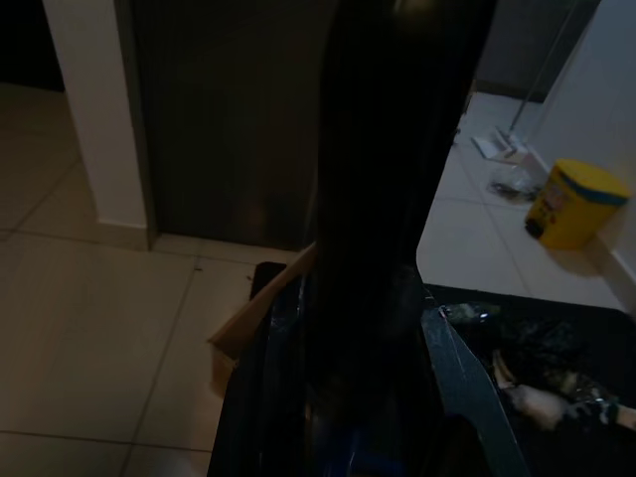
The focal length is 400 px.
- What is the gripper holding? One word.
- Unclear
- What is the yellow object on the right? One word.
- Bin
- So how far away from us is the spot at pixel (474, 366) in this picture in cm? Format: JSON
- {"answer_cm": 7.1}
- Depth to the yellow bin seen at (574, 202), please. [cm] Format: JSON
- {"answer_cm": 137.0}
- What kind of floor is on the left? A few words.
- Pale tiled floor
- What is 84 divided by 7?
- 84 divided by 7 is 12.
